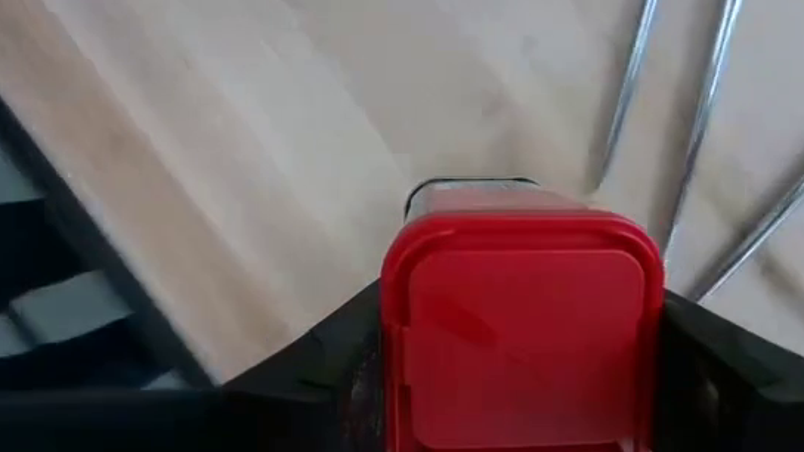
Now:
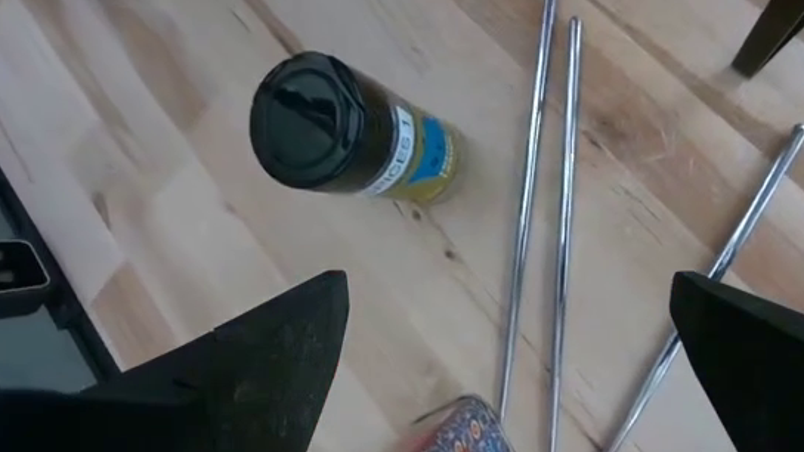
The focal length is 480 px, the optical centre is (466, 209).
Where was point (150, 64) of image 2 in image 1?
out of view
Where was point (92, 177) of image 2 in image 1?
out of view
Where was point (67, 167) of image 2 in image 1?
out of view
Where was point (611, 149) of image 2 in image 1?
out of view
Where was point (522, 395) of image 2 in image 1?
[637, 153]
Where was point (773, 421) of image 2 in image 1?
on the gripper
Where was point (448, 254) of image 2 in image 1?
out of view
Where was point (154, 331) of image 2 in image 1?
[64, 56]
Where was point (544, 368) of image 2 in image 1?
[680, 114]
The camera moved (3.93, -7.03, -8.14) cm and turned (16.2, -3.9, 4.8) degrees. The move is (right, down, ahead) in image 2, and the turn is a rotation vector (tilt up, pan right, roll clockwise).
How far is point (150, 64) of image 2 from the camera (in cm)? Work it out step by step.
In image 1: out of view, so can't triangulate
Depth by eye ≈ 32.0 cm
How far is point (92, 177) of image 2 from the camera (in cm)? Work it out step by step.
In image 1: out of view, so can't triangulate
Depth by eye ≈ 33.2 cm
